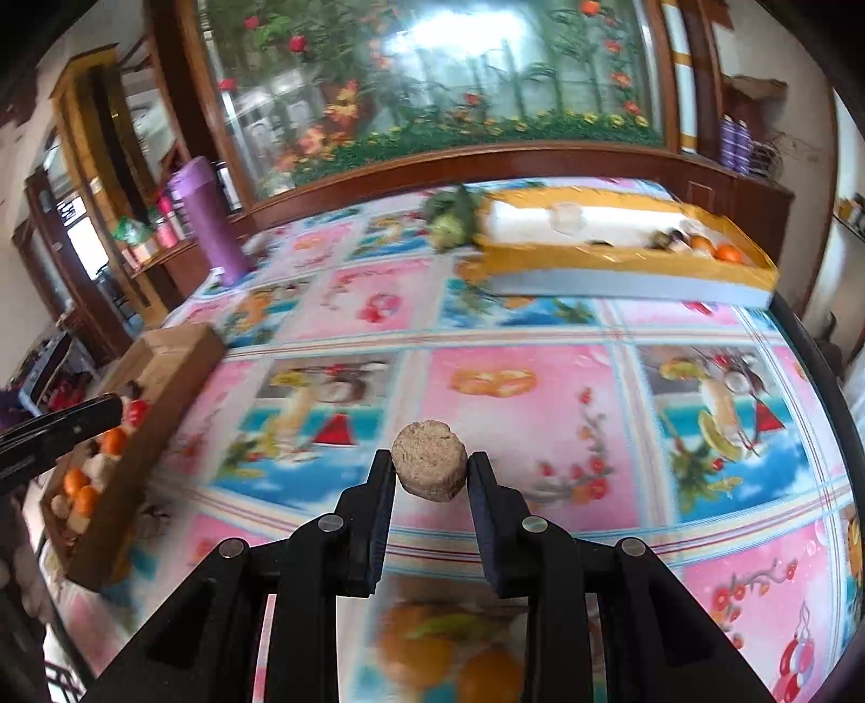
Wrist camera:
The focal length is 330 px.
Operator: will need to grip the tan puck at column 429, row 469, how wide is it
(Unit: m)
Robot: The tan puck at column 429, row 469: about 0.025 m.
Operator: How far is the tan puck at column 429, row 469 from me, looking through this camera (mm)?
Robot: Depth: 106 mm.
